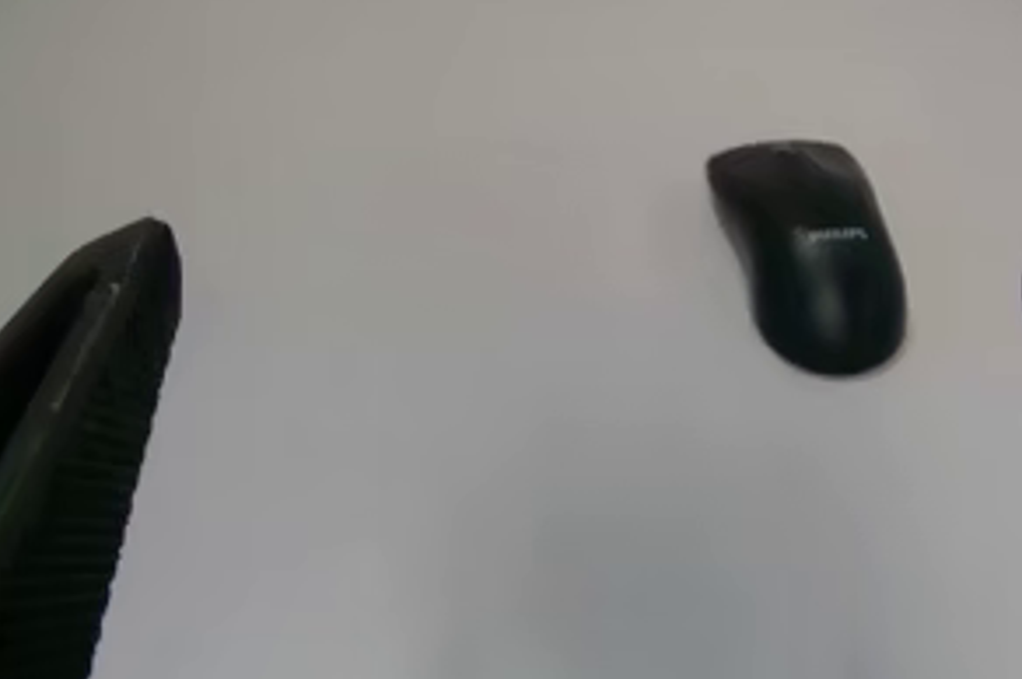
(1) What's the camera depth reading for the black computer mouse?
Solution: roughly 0.405 meters
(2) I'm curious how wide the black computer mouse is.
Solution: roughly 0.050 meters
